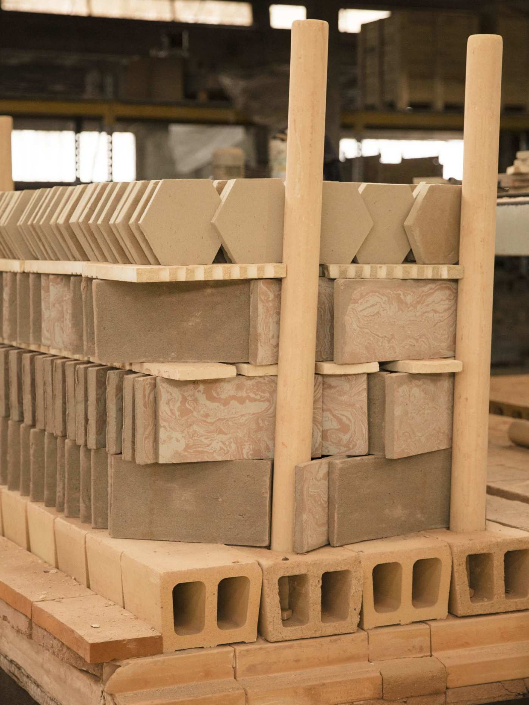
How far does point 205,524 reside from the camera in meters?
3.95

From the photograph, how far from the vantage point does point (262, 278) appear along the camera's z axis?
381cm

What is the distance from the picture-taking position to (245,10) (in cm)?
1405

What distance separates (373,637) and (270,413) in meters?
0.93

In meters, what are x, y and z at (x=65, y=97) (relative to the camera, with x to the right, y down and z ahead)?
(-2.25, -2.88, 11.34)

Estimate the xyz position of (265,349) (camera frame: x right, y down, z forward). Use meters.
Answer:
(0.00, -0.01, 3.85)

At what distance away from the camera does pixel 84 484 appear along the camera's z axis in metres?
4.28

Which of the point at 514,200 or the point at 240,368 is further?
the point at 514,200

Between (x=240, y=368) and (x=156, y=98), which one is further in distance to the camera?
(x=156, y=98)

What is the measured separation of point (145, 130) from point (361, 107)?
266cm

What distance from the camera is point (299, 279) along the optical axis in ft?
12.4

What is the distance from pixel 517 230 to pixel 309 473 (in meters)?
2.00

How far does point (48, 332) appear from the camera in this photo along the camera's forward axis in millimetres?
4598

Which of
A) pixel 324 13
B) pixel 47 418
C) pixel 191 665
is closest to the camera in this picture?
pixel 191 665

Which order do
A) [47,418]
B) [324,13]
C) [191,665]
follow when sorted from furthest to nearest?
[324,13] > [47,418] > [191,665]

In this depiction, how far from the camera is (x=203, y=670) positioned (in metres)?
3.55

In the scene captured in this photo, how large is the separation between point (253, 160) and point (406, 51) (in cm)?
242

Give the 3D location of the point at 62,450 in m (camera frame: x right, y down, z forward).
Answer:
(-0.91, 0.44, 4.52)

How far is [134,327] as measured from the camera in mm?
3850

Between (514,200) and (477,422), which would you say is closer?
(477,422)

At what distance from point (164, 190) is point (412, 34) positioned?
28.9ft

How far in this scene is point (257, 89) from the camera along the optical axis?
1234 centimetres

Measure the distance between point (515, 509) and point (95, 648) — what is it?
7.15ft
